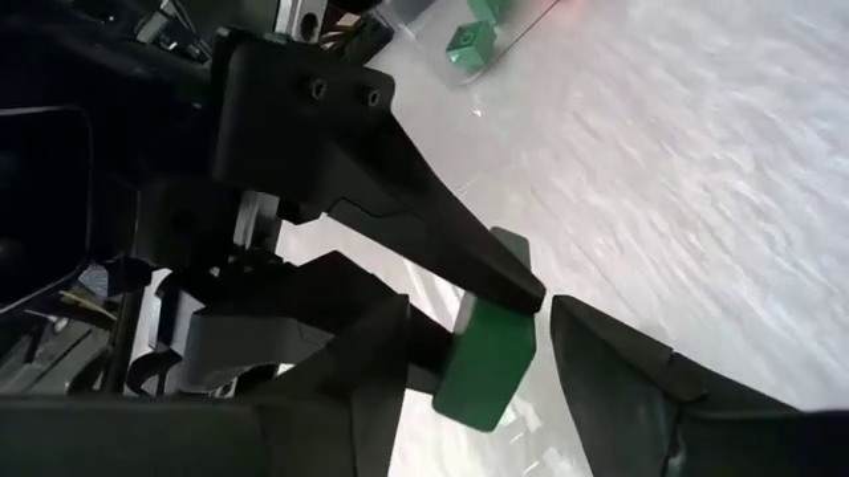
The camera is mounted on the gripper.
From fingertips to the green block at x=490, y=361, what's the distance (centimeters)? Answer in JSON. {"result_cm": 2.0}
